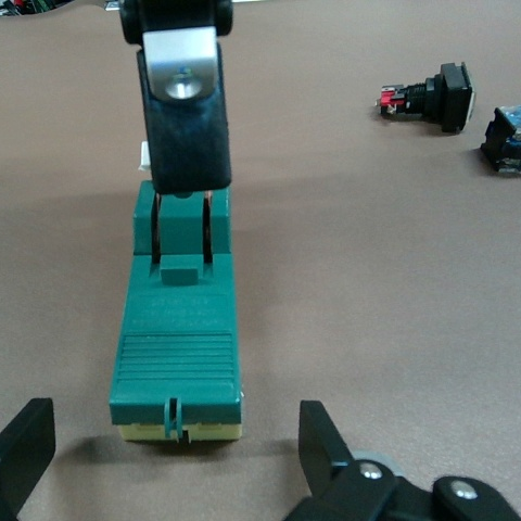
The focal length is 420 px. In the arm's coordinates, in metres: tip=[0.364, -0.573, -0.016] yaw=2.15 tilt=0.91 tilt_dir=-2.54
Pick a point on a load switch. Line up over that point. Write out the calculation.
Load switch: at (178, 326)
Going straight down, the gripper lands at: (176, 424)
Error right in the image ~ 0.003 m
Error up in the image ~ 0.021 m
Image right, in the arm's axes = (cos(yaw), sin(yaw)) = (cos(2.15), sin(2.15)) = (-0.547, 0.837)
Image up, in the arm's axes = (-sin(yaw), cos(yaw)) = (-0.837, -0.547)
Move = error right * image right + error up * image up = 0.003 * (-0.547, 0.837) + 0.021 * (-0.837, -0.547) = (-0.019, -0.009) m
Goal = tip + move = (0.364, -0.573) + (-0.019, -0.009) = (0.345, -0.582) m
Length of the move = sqrt((-0.019)**2 + (-0.009)**2) = 0.021 m
Lined up to begin with (within 0.02 m)? 0.021 >= 0.02, so no
